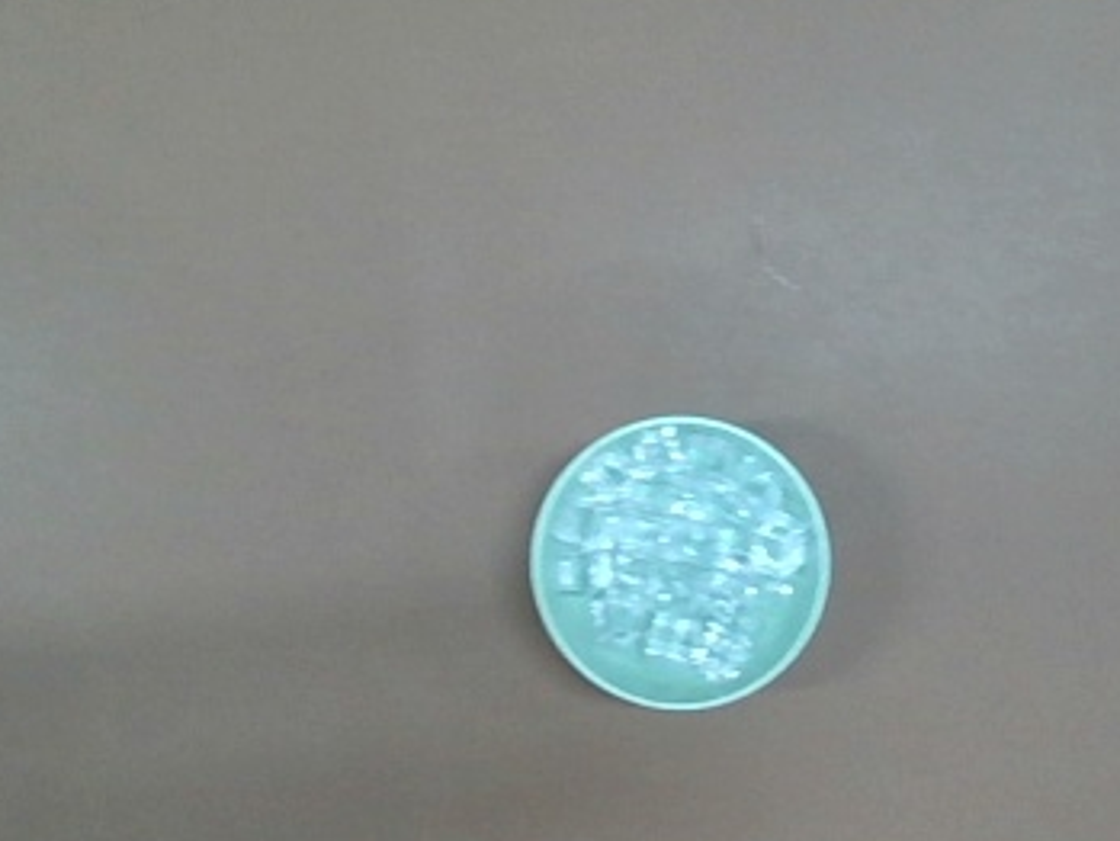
### Judging by the image, how wide do you think the green bowl is (centimeters)? No need to be exact. Format: JSON
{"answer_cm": 14}

### How much distance separates the camera from the green bowl (centimeters)? No need to be exact. Format: JSON
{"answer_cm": 58}

